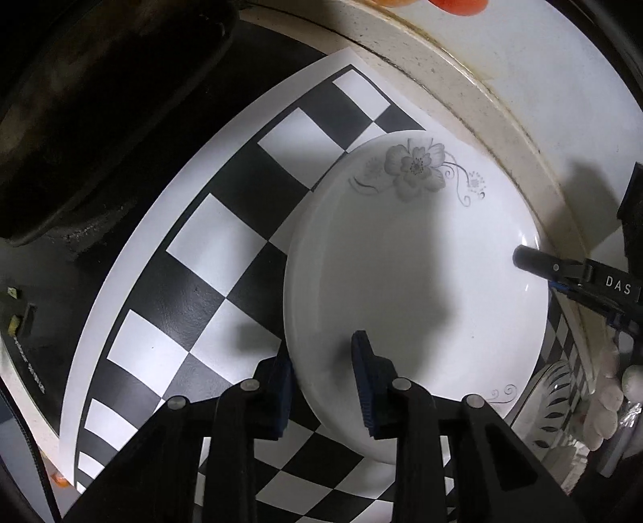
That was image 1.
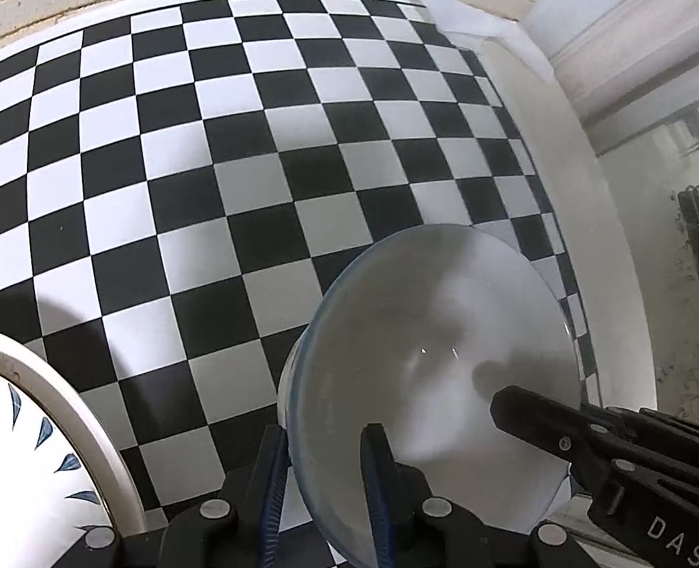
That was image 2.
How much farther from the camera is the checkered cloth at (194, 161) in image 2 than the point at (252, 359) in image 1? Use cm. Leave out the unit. 10.9
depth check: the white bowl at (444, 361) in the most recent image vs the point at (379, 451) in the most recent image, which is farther white bowl at (444, 361) in the most recent image
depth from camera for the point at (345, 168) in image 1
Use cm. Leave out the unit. 12.9
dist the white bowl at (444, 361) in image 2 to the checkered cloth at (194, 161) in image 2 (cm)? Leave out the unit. 19.9
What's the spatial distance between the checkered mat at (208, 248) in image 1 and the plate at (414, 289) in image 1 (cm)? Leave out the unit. 12.5
